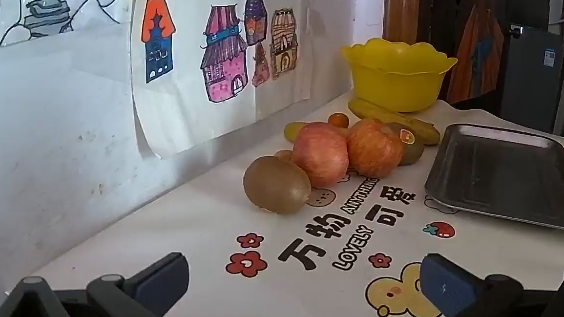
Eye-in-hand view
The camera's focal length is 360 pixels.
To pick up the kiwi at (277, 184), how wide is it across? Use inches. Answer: 2.4 inches
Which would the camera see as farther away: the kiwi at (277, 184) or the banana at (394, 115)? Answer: The banana
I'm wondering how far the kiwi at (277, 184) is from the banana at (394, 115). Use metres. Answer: 0.226 metres
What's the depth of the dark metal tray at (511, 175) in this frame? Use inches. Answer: 16.4 inches
